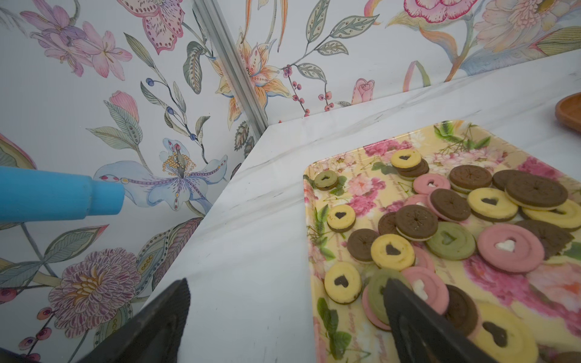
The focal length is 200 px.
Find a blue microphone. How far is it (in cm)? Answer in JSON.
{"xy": [56, 194], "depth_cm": 14.5}
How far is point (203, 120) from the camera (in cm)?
43.4
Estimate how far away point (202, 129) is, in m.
0.430
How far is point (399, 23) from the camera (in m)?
0.378
